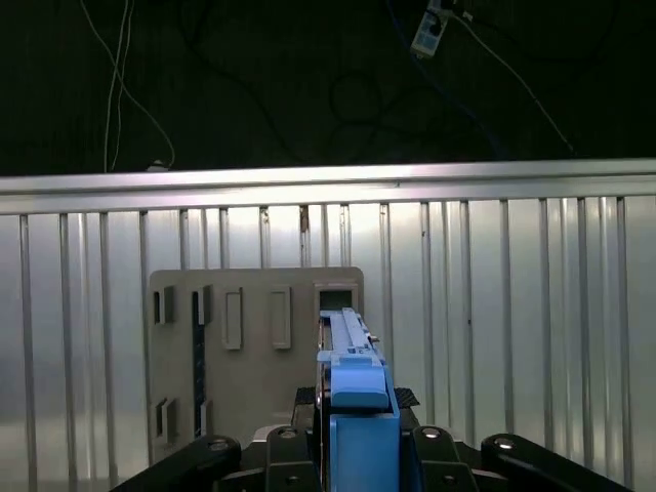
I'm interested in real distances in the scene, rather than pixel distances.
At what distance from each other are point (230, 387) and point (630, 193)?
17.42 inches

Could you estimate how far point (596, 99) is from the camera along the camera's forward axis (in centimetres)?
124.8

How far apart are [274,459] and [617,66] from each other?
160.0 cm

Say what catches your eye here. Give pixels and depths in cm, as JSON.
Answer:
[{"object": "fixture", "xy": [256, 338], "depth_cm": 39.2}, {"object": "disk", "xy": [354, 390], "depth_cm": 12.3}]

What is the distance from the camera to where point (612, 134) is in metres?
1.252

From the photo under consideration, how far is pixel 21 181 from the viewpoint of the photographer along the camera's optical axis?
0.397 meters

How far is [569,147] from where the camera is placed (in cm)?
125.0

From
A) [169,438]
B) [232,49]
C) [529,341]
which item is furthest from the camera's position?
[232,49]

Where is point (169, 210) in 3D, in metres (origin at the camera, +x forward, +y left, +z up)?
(0.401, 0.154, 0.039)

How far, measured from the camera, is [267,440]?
10.9 cm

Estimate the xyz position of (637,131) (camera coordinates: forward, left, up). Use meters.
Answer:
(1.253, -0.970, 0.370)

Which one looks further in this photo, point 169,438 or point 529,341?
point 529,341

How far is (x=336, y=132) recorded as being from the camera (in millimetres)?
1241

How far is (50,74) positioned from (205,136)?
1.701 feet

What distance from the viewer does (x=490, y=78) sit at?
1.239 meters

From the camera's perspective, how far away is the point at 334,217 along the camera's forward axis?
40.3 cm

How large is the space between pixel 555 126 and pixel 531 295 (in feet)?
3.518

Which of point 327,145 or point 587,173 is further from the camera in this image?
point 327,145
